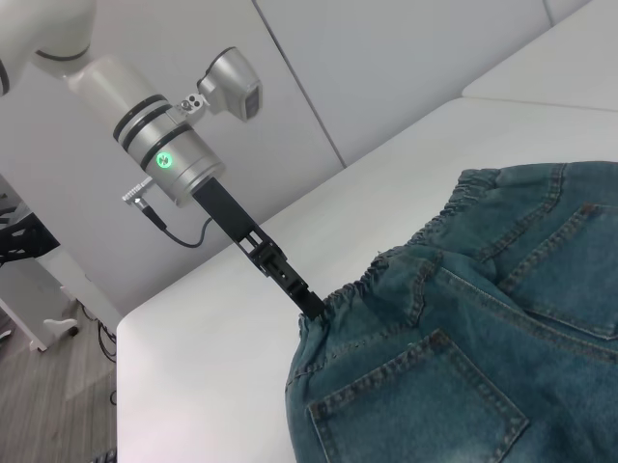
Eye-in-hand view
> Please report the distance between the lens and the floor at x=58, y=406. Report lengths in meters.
2.45 meters
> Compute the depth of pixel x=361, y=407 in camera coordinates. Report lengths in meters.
0.41 meters
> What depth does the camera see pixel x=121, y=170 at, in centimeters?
77 centimeters
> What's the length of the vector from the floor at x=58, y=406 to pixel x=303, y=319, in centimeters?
230 centimeters
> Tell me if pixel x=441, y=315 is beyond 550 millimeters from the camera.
no
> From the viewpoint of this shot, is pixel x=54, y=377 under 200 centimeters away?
no
